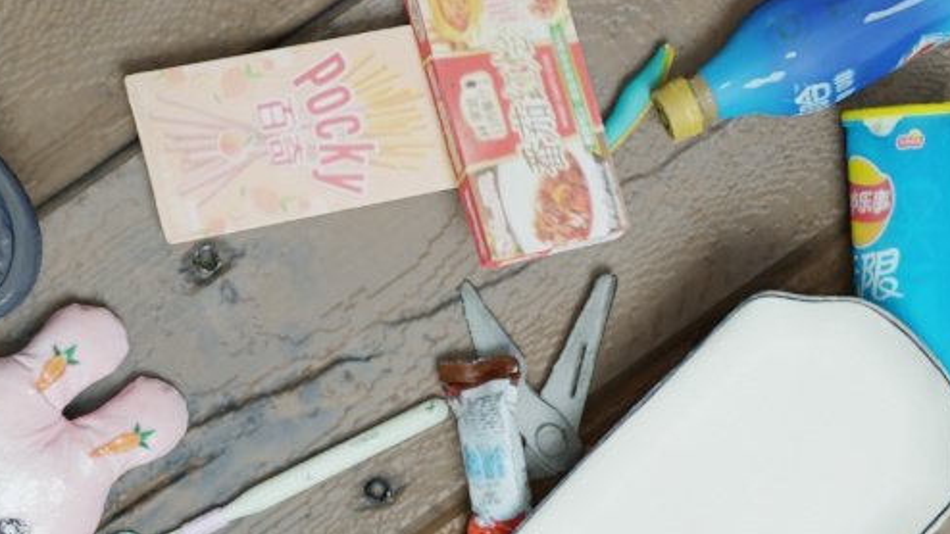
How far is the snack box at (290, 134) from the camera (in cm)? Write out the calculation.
Edge pixels: (143, 159), (434, 100)
Real size ≈ 15.0 cm
Apparent size = √((434 - 143)² + (159 - 100)²) = 297 px
Focal length ≈ 1760 px
Distance = focal length · real size / apparent size = 1760 · 15.0 / 297 = 88.9 cm
